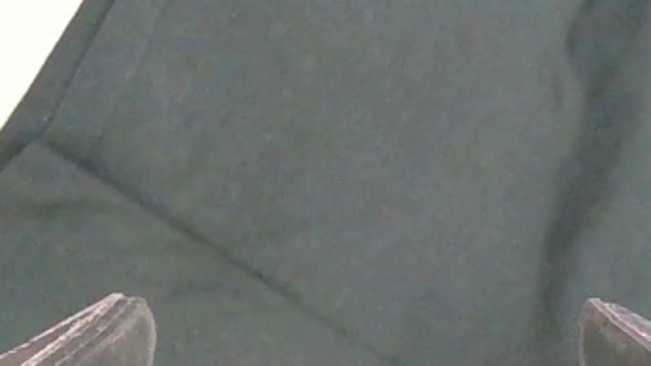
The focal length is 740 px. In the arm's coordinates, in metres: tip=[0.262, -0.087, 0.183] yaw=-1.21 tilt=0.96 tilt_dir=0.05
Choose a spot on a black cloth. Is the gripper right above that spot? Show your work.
Black cloth: pixel (355, 117)
Where the gripper would land: (203, 279)
Gap right in the picture: about 0.065 m
Gap up in the picture: about 0.071 m
Picture right, in the arm's axes = (cos(yaw), sin(yaw)) = (cos(-1.21), sin(-1.21)) = (0.353, -0.936)
Picture up, in the arm's axes = (-sin(yaw), cos(yaw)) = (0.936, 0.353)
Move = gap right * picture right + gap up * picture up = 0.065 * (0.353, -0.936) + 0.071 * (0.936, 0.353) = (0.089, -0.036) m
New position = tip + move = (0.262, -0.087) + (0.089, -0.036) = (0.351, -0.123) m
Distance to move = sqrt(0.089^2 + (-0.036)^2) = 0.096 m
Lined up (within 0.02 m)? 0.096 >= 0.02, so no
